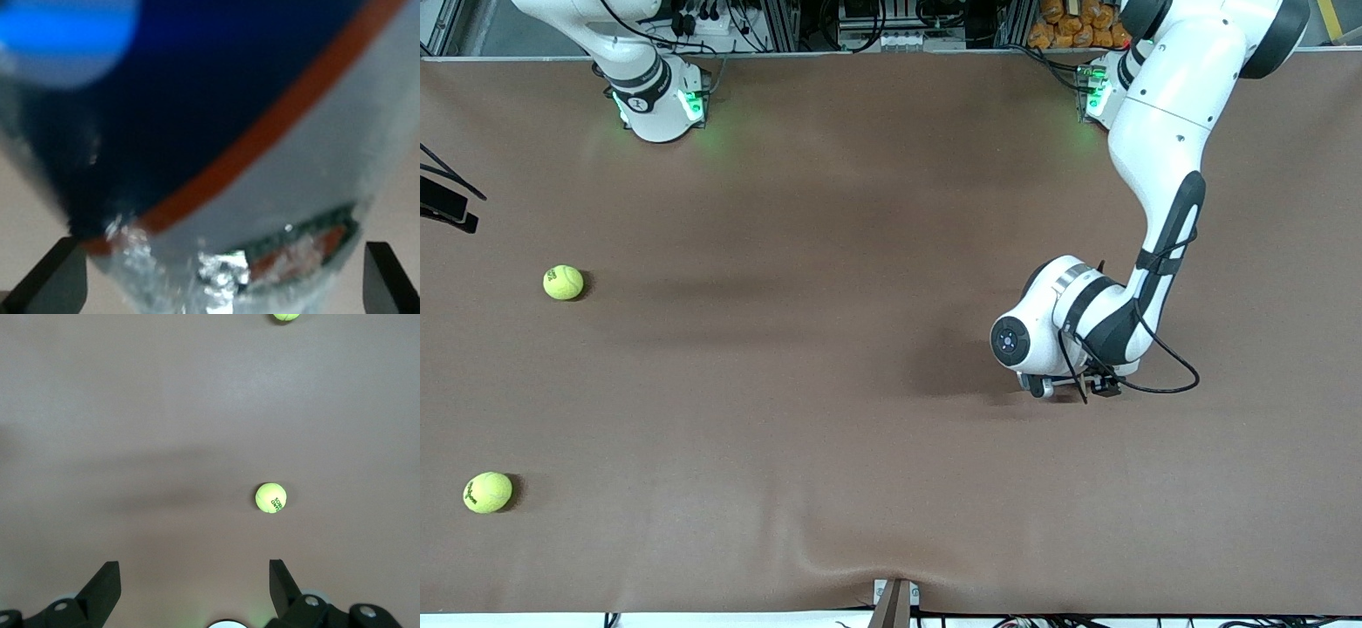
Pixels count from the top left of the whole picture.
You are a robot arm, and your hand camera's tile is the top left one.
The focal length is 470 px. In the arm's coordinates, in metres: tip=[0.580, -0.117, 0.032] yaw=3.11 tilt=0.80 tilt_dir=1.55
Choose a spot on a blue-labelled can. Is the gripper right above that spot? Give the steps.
Blue-labelled can: at (264, 37)
Spot straight below the gripper: (227, 177)
Gap right in the picture ≈ 0.015 m
Gap up in the picture ≈ 0.073 m
Picture right, in the arm's axes = (cos(yaw), sin(yaw)) = (cos(3.11), sin(3.11)) = (-1.000, 0.032)
Picture up, in the arm's axes = (-sin(yaw), cos(yaw)) = (-0.032, -1.000)
Move = gap right × picture right + gap up × picture up = 0.015 × (-1.000, 0.032) + 0.073 × (-0.032, -1.000) = (-0.017, -0.073) m
Goal = tip + move = (0.580, -0.117) + (-0.017, -0.073) = (0.563, -0.190) m
Distance to move = √((-0.017)² + (-0.073)²) = 0.075 m
Lined up (within 0.02 m)? 0.075 ≥ 0.02, so no
